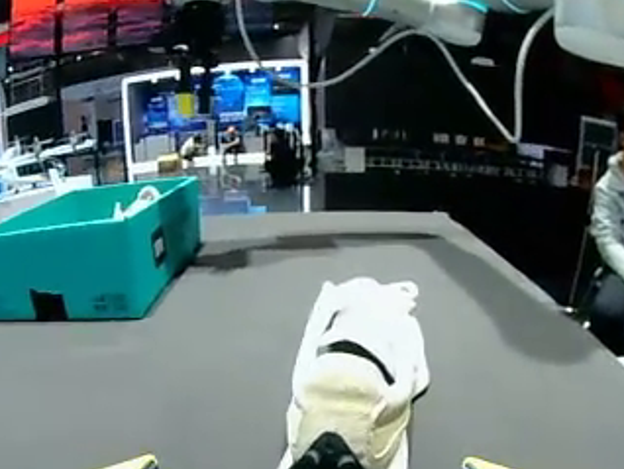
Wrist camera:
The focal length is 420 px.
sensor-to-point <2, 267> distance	491 mm
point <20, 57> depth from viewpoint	4439 mm
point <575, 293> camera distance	2272 mm
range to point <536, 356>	415 mm
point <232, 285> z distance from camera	636 mm
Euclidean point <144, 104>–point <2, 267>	5217 mm
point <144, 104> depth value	5055 mm
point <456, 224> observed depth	1006 mm
